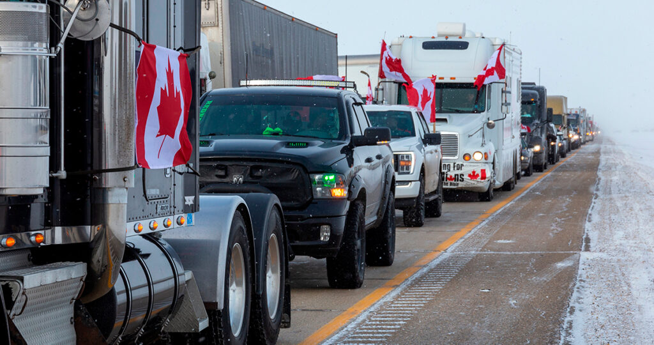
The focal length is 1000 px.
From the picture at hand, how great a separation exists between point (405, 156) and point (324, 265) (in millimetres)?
4152

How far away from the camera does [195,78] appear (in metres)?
5.40

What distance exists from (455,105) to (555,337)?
13.8 meters

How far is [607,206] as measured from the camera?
19609 mm

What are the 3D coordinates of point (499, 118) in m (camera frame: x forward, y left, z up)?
(20.91, -3.60, 1.13)

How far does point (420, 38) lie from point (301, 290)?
1241 centimetres

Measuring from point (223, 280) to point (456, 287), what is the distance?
4289 mm

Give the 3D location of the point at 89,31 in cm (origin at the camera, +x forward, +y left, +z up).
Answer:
(380, 90, 53)

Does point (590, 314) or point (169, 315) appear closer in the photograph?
point (169, 315)

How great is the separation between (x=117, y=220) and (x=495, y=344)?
3575 mm

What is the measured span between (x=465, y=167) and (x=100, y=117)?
16.7 meters

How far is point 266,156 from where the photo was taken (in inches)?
341

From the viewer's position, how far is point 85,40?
3.90 meters

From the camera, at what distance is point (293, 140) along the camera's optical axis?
30.2 feet

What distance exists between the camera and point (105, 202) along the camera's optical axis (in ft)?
13.2

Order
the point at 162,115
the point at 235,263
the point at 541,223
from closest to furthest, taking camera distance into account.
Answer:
1. the point at 162,115
2. the point at 235,263
3. the point at 541,223

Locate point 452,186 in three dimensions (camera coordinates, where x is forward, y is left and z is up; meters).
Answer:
(20.72, -2.59, -0.30)

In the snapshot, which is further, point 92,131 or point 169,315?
point 169,315

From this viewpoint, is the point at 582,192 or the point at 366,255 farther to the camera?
the point at 582,192

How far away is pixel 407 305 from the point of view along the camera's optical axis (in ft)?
27.9

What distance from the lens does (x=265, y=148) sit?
346 inches

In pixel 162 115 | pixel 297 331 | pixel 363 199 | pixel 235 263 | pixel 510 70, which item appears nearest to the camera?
pixel 162 115

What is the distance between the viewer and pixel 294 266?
11094 millimetres
